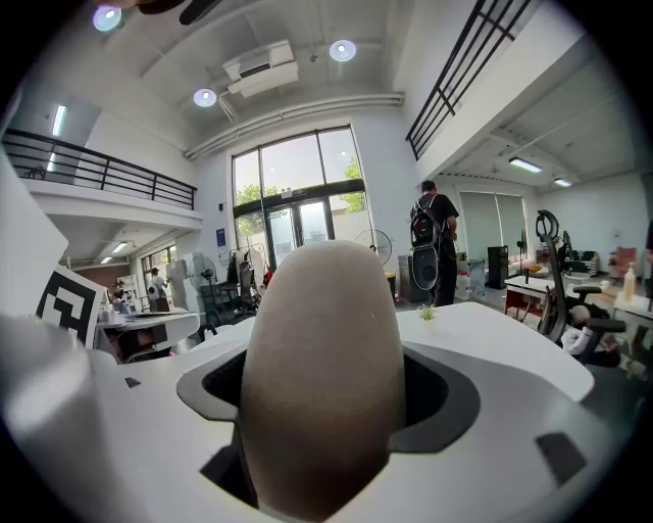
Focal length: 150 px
Operator: What's the range from the camera to point (411, 140)?
Robot: From the look of it, point (411, 140) is 9.0 feet from the camera.
Operator: Distance from point (415, 195) to point (411, 140)?
Robot: Taking depth into account, point (411, 140) and point (415, 195) are 4.7 feet apart.
Operator: Quick one: point (415, 195) or point (425, 153), which is farther out from the camera?
Robot: For point (425, 153) versus point (415, 195), the deeper object is point (415, 195).
Operator: What distance separates point (345, 219) from the camera?
Robot: Looking through the camera, point (345, 219) is about 11.2 feet away.
